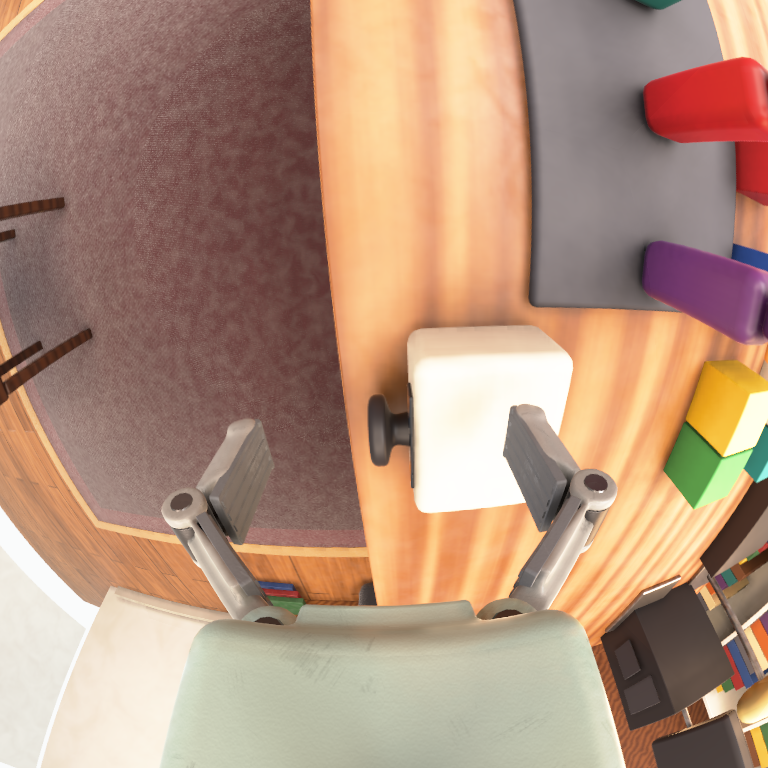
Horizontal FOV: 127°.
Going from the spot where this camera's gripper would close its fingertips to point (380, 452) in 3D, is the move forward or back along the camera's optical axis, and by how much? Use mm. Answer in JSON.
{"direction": "forward", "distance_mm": 38}

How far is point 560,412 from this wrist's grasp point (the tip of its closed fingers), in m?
0.092

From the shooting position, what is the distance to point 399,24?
110mm

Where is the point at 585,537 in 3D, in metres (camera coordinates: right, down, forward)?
(0.055, 0.042, 0.078)

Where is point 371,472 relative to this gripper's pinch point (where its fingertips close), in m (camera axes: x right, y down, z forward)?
(-0.010, 0.042, 0.108)

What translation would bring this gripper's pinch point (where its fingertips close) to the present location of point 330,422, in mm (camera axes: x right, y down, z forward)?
(-175, 104, 980)

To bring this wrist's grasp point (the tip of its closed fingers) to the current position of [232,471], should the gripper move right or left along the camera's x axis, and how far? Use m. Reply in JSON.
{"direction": "left", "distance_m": 0.050}

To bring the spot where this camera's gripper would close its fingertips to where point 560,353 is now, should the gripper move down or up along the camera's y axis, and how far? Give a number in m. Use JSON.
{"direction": "up", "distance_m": 0.036}

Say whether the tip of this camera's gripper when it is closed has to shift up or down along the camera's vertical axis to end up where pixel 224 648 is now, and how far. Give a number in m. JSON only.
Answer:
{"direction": "down", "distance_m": 0.022}

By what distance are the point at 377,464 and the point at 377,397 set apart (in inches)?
1.40

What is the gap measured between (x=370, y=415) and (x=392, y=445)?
0.074ft

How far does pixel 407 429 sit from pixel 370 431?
2.1cm

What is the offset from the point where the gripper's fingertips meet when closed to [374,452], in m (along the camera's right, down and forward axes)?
(-0.006, 0.013, 0.038)

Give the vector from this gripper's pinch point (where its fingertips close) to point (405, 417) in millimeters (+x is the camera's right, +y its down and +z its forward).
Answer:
(11, -3, 49)

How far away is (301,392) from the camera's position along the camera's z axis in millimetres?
1062

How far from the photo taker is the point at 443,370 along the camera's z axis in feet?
0.487

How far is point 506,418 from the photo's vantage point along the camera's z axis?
16.0cm

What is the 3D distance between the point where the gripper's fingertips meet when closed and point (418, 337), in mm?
63

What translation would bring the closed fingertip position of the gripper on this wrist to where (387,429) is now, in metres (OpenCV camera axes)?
(0.001, 0.002, 0.040)

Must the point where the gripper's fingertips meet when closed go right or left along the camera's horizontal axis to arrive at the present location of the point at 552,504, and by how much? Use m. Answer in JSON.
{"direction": "right", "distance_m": 0.051}
